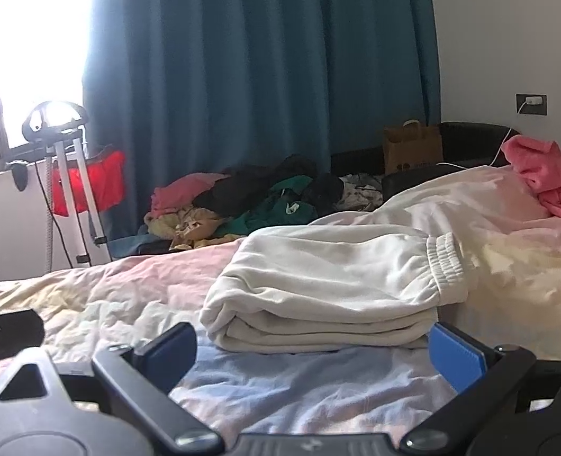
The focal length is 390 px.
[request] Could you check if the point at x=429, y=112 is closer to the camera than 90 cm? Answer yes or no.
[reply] No.
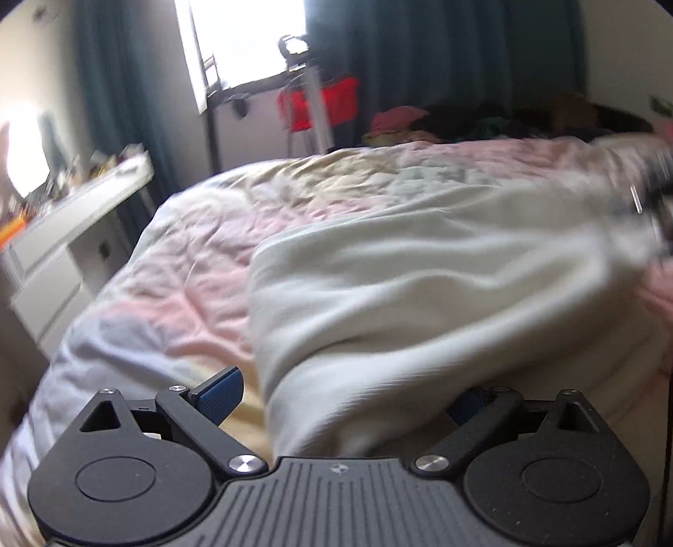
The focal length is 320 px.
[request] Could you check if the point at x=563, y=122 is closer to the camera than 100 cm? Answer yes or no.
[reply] No.
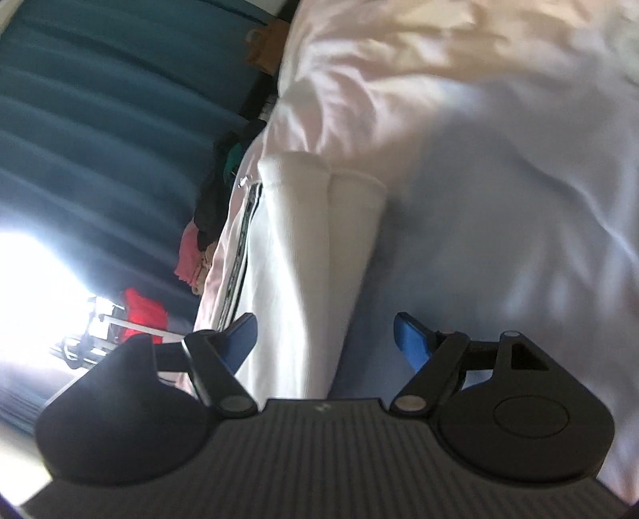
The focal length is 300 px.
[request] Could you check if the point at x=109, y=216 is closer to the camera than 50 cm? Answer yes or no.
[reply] No.
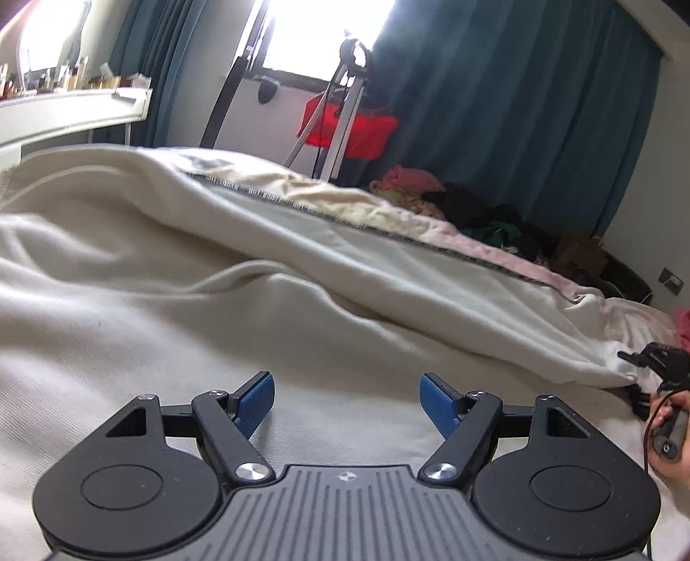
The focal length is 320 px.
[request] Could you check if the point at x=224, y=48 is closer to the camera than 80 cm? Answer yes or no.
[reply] No.
